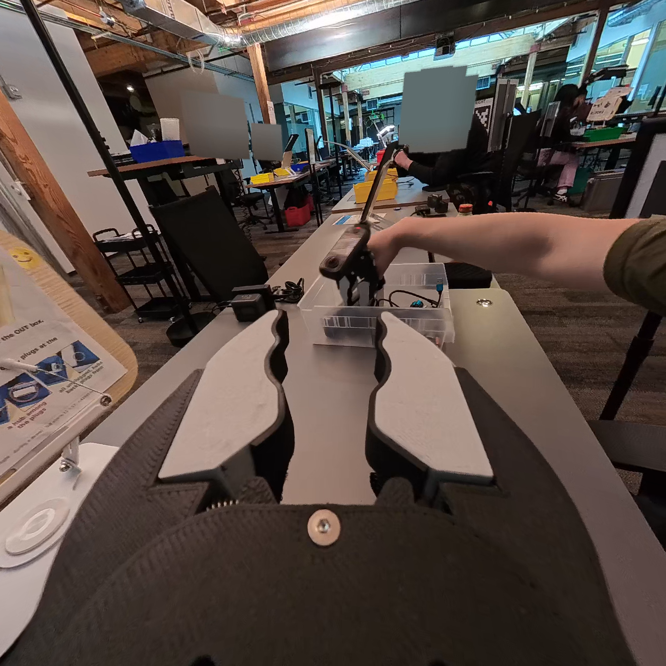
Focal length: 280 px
Q: What's the camera's distance to the white stand at (82, 463) in cm? Tell me briefly.
A: Roughly 42 cm from the viewpoint.
Q: what's the real distance the grey table at (486, 360) to the spot at pixel (278, 259)
In cm, please. Tell me briefly.
A: I'd say 316 cm.
Q: Could you figure out which of the grey table at (486, 360) and the black power adapter at (248, 301) is farther away? Tell me briefly.
A: The black power adapter is more distant.
Q: Distance of the spot at pixel (240, 47) from the lens in cm? Tell me briefly.
A: I'd estimate 475 cm.
Q: Calculate the distance from the white stand at (82, 463) to the black power adapter at (248, 301). In cm, please. Tell me briefly.
A: approx 43 cm
Q: Distance of the black chair at (212, 245) from the lens in cm? Tell me briefly.
A: 101 cm, roughly.
Q: Which is the closer of the two, the spot at pixel (118, 430) or the spot at pixel (620, 348)? Tell me briefly.
A: The spot at pixel (118, 430) is in front.
